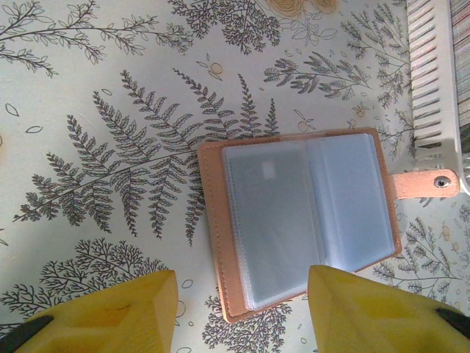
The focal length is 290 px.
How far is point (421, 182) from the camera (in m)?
0.224
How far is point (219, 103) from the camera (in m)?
0.179
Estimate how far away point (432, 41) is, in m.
0.249
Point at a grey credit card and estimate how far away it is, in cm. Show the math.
Position in the image: (273, 207)
Edge pixels: (262, 144), (287, 297)
Size in the image = sqrt((287 - 262)^2 + (297 - 144)^2) = 155 px
True size ≈ 9.6 cm
Depth = focal length * true size / size in the image = 290 * 9.6 / 155 = 18.0 cm
